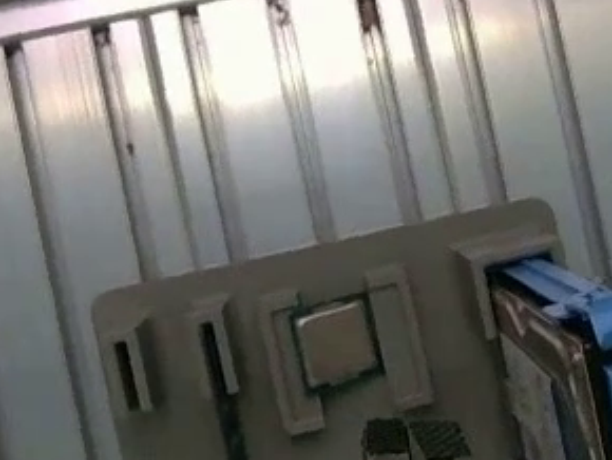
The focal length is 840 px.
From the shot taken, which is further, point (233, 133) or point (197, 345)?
point (233, 133)

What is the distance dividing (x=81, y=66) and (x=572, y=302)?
24.2 centimetres

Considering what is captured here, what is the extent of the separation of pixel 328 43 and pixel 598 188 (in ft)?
0.46

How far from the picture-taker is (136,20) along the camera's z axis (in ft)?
1.23

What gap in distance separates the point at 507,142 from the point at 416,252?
0.213 ft

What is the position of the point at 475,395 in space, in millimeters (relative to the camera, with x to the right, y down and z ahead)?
(75, 72, 373)

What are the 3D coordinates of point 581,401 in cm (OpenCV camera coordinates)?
(7.7, 4.7, 23.4)

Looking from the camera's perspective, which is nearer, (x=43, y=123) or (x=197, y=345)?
(x=197, y=345)

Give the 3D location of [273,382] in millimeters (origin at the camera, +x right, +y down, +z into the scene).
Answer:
(-14, 66, 374)

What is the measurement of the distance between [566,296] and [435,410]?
0.419 feet

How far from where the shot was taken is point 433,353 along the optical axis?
372 mm

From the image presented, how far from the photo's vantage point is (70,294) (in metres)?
0.39

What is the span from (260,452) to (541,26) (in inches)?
8.99

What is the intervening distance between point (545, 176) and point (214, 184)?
5.89 inches

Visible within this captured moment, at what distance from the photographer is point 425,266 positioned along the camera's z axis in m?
0.37

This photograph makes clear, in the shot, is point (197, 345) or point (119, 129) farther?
point (119, 129)

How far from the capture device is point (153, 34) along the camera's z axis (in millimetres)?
375

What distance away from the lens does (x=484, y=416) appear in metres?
0.37

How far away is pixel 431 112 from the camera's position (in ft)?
1.23

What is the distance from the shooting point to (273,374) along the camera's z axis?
366mm

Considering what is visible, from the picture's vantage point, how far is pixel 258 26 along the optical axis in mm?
373
